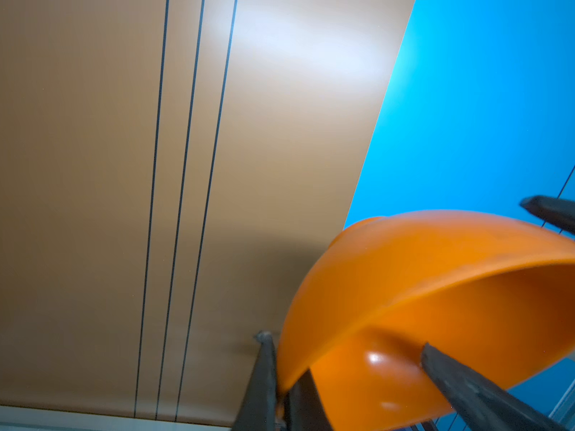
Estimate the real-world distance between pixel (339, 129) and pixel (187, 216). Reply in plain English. 23.9 centimetres or so.
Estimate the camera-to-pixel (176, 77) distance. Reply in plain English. Around 28.6 centimetres.
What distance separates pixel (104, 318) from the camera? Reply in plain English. About 37.7 centimetres.
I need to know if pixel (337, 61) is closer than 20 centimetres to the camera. No.
